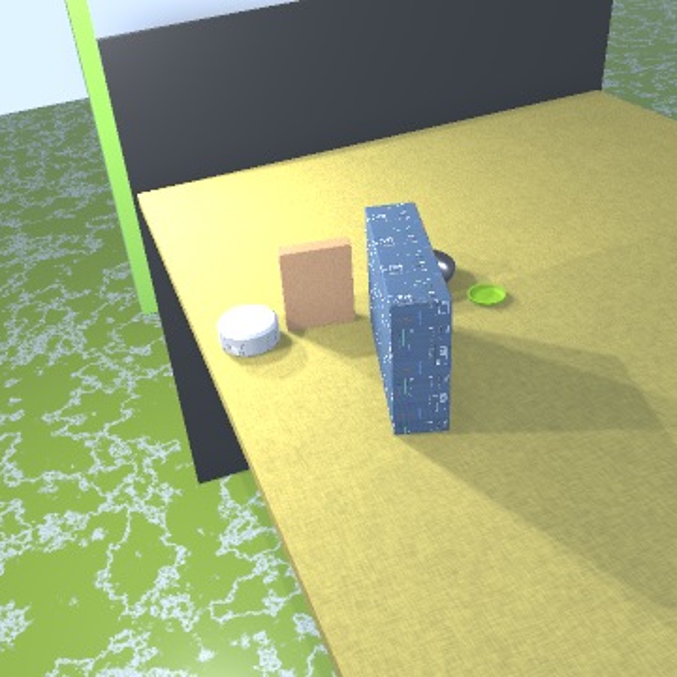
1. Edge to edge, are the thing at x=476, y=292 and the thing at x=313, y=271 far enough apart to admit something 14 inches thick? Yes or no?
no
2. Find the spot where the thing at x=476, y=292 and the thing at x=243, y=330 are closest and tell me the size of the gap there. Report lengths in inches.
about 11 inches
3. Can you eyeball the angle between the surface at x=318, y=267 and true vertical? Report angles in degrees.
about 0°
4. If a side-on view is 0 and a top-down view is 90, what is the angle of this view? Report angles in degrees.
about 35°
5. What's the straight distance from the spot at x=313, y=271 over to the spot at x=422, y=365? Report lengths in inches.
about 10 inches
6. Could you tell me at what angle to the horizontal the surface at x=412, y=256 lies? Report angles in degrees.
about 0°
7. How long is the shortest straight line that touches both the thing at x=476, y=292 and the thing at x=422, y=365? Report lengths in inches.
about 3 inches
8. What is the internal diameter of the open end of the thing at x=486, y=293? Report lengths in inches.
about 2 inches
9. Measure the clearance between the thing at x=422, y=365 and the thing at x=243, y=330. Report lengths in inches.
about 5 inches
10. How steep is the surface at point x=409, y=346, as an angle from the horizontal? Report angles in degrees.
about 90°
